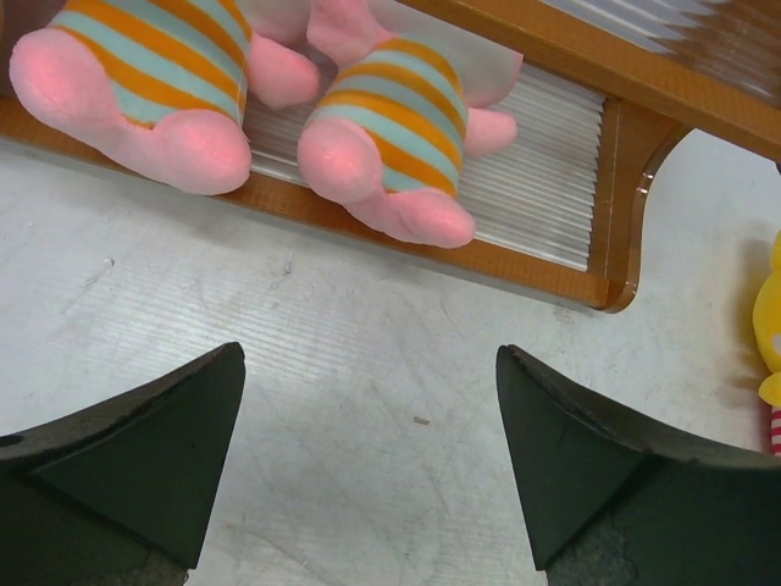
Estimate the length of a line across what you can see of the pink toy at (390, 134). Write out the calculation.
Real span ~ 9.4 cm
Opposite edges: (360, 220), (425, 36)
Span in the image = sqrt((425 - 360)**2 + (220 - 36)**2) = 195 px
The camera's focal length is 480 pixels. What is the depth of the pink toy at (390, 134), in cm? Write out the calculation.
Depth = focal length * real span / span in the image = 480 * 9.4 / 195 = 23.1 cm
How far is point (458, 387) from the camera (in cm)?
30.8
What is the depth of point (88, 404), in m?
0.25
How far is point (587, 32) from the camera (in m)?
0.18
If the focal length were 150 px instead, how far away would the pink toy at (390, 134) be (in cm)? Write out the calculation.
Depth = focal length * real span / span in the image = 150 * 9.4 / 195 = 7.2 cm
